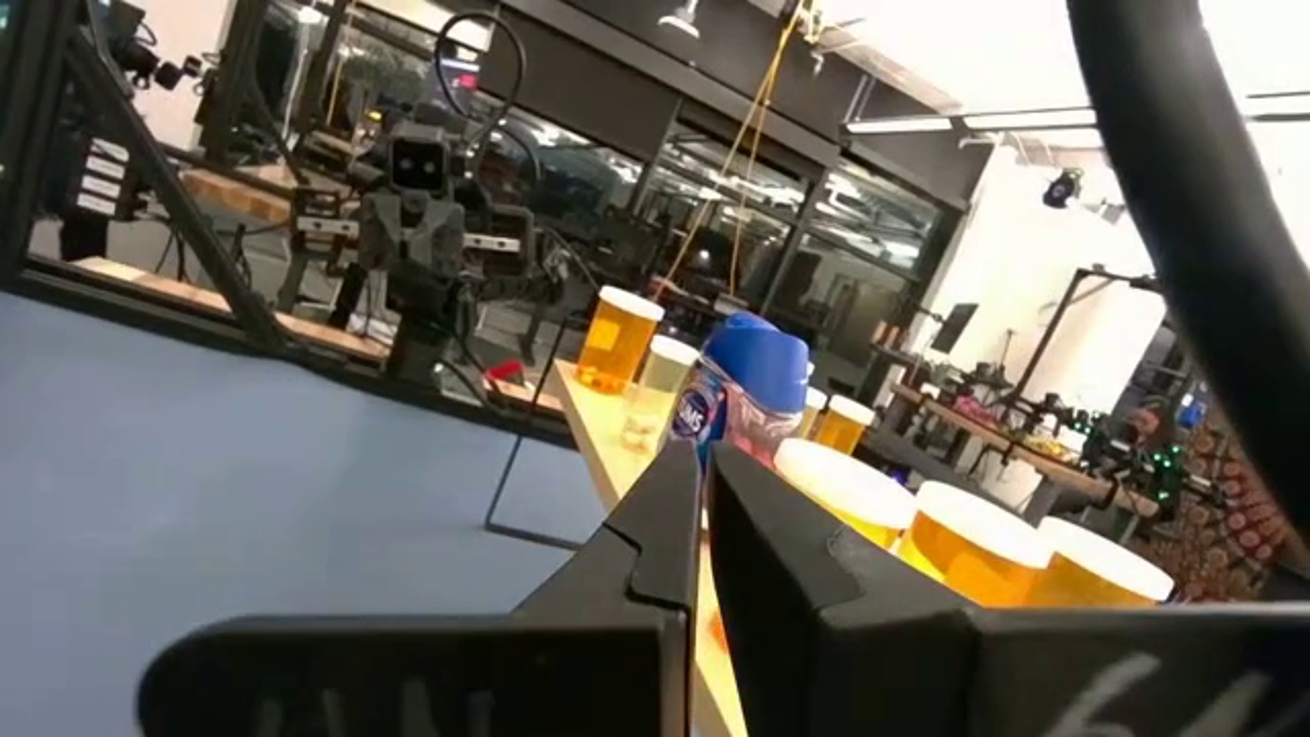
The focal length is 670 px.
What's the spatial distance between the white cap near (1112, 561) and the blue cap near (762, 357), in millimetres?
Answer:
around 157 millimetres
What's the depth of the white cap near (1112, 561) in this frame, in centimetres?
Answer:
around 25.6 centimetres
